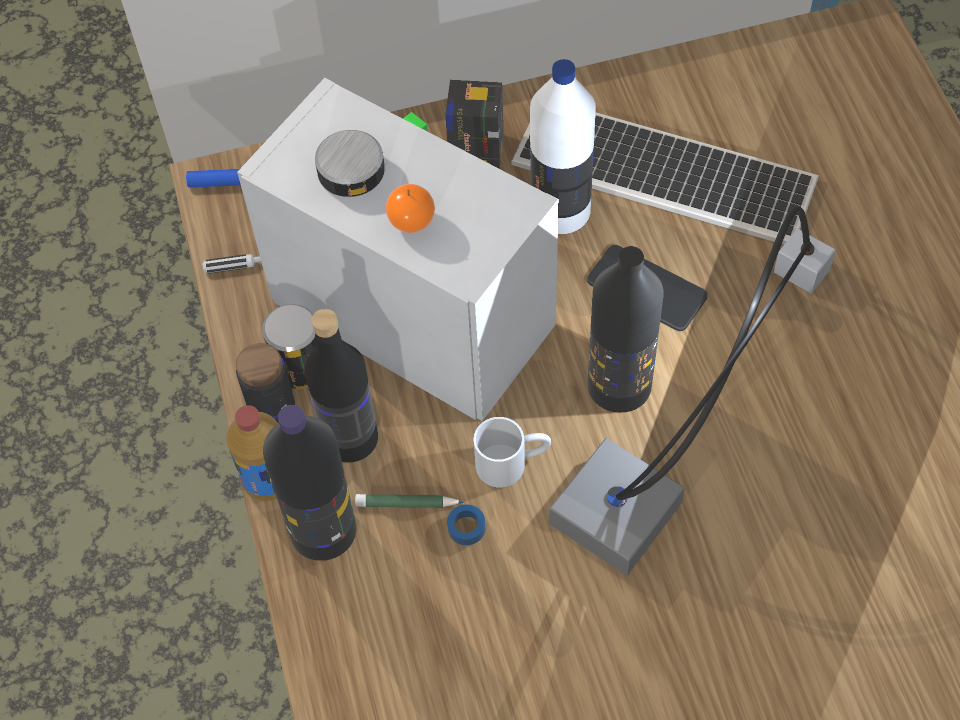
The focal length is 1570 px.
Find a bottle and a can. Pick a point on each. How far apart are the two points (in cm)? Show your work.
Bottle: at (563, 144), depth ≈ 209.7 cm
Can: at (291, 339), depth ≈ 207.0 cm
Offset in the image plane ≈ 44.6 cm
Depth offset = 209.7 - 207.0 = 2.7 cm
Total distance = √(offset in the image plane² + depth offset²) = √(44.6² + 2.7²) = 44.7 cm
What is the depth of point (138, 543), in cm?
298.6
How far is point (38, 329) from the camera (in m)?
3.24
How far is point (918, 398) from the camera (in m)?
2.12
